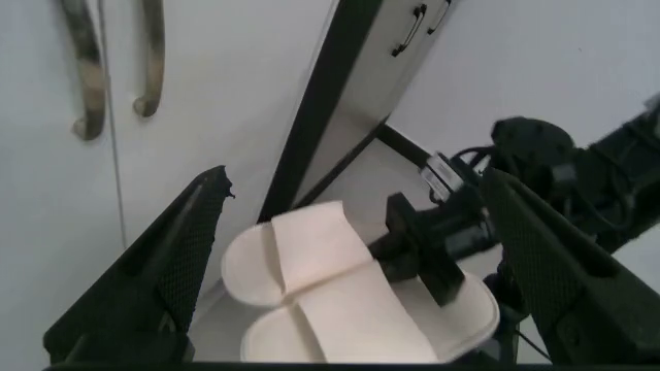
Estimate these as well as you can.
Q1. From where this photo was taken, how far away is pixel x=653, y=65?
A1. approx. 89.3 centimeters

